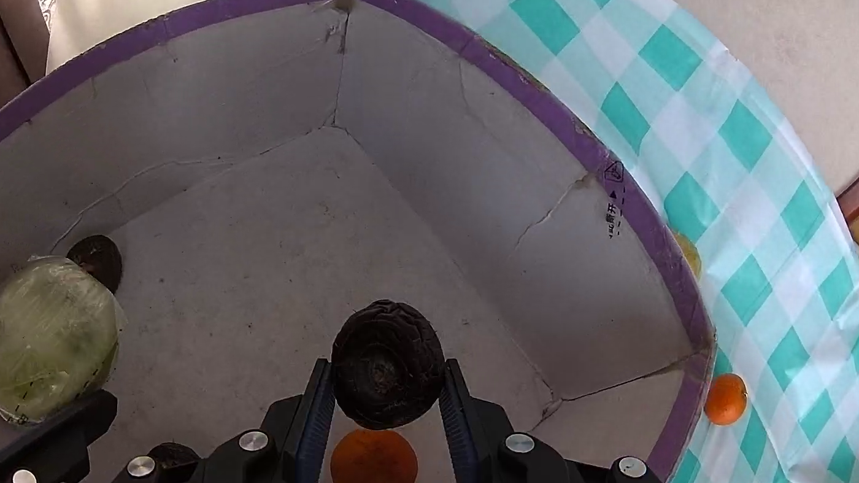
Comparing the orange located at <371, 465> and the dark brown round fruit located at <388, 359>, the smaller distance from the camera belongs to the dark brown round fruit.
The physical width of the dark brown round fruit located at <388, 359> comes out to 3 centimetres.
